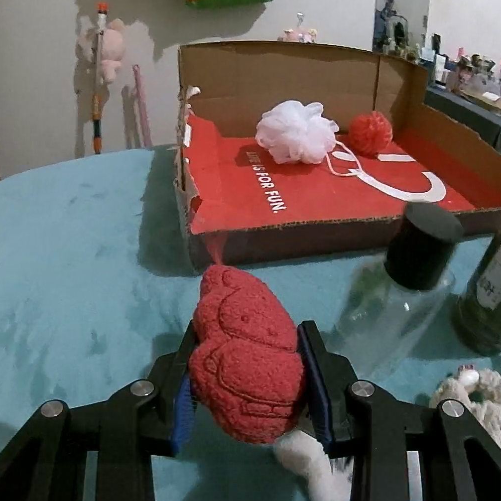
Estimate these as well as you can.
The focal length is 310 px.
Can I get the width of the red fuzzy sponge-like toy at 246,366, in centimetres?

approximately 3.4 cm

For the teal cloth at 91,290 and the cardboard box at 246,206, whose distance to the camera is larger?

the cardboard box

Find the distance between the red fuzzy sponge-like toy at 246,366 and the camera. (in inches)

approximately 3.4 in

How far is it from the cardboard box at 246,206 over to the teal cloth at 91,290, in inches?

approximately 5.9 in

